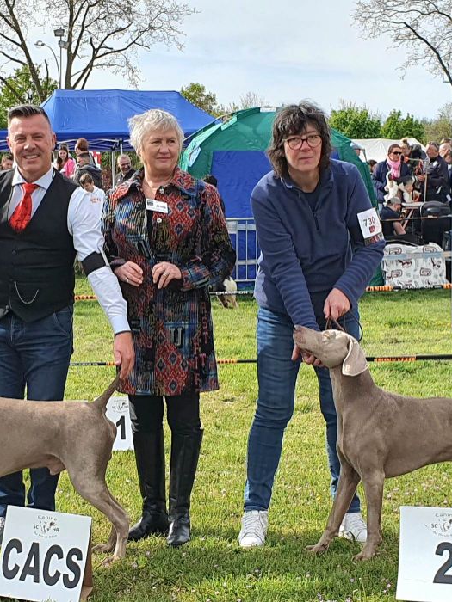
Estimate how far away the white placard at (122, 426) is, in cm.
502.0
